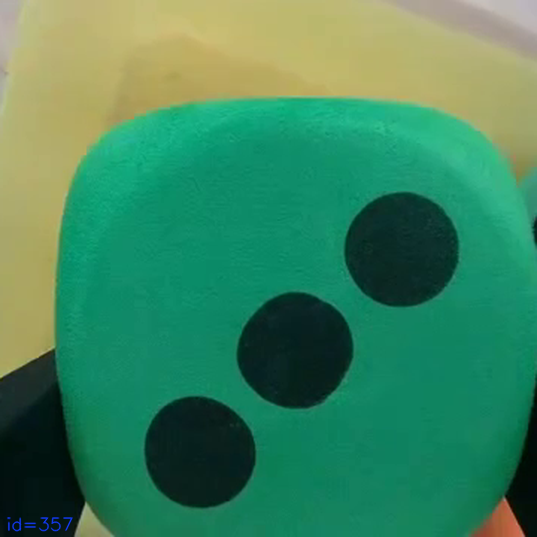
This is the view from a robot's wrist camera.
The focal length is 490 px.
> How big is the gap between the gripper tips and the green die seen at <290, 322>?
3.8 centimetres
